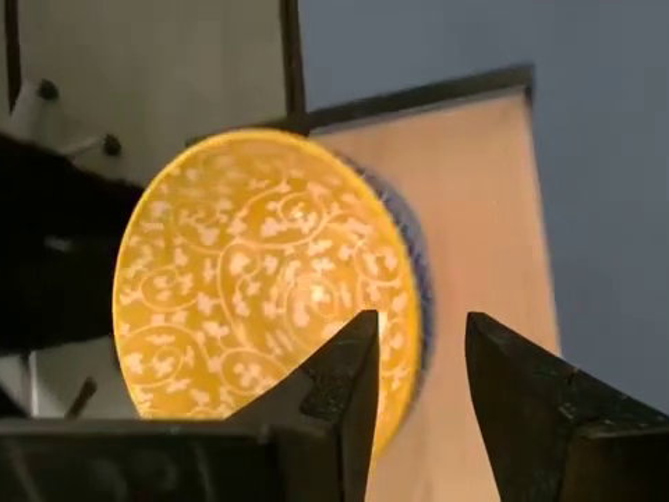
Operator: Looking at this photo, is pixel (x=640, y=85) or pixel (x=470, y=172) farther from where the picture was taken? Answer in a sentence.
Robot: Of pixel (x=640, y=85) and pixel (x=470, y=172), the more distant from the viewpoint is pixel (x=640, y=85).
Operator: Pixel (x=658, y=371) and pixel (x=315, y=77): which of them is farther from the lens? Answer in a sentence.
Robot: Measured from the camera, the farther of pixel (x=658, y=371) and pixel (x=315, y=77) is pixel (x=315, y=77).
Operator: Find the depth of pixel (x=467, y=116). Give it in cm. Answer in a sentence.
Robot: Pixel (x=467, y=116) appears at a camera distance of 25.7 centimetres.
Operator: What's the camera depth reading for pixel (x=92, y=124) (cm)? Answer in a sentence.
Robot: The depth at pixel (x=92, y=124) is 171.8 centimetres.
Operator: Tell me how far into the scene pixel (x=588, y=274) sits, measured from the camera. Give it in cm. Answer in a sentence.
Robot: The camera sees pixel (x=588, y=274) at a depth of 35.7 centimetres.
